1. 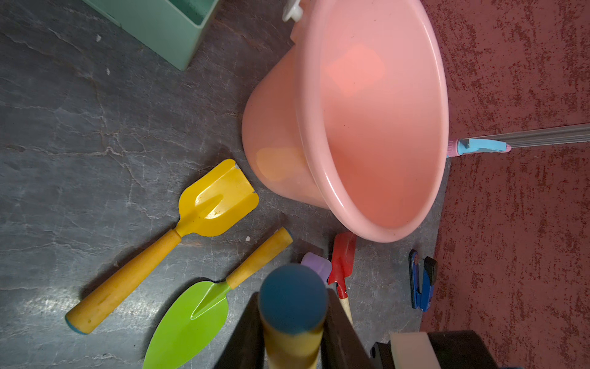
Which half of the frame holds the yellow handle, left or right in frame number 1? left
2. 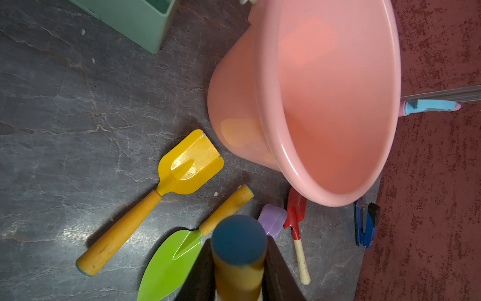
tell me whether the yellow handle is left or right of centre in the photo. left
